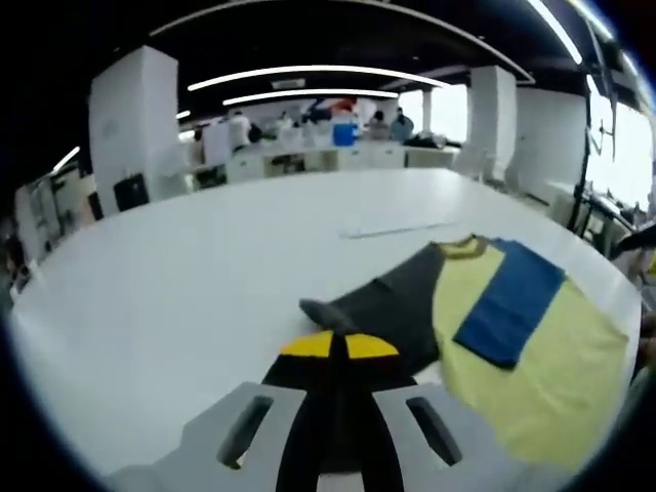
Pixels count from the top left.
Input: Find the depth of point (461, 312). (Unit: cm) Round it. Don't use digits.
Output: Twenty-three centimetres
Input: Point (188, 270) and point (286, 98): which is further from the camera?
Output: Point (286, 98)
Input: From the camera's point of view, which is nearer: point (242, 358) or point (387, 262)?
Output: Point (242, 358)
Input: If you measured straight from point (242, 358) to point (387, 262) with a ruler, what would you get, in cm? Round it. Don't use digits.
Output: Twenty-five centimetres
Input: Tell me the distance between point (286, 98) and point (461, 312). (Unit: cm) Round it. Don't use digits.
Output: Six hundred eighty-six centimetres
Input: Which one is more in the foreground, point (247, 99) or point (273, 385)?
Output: Point (273, 385)
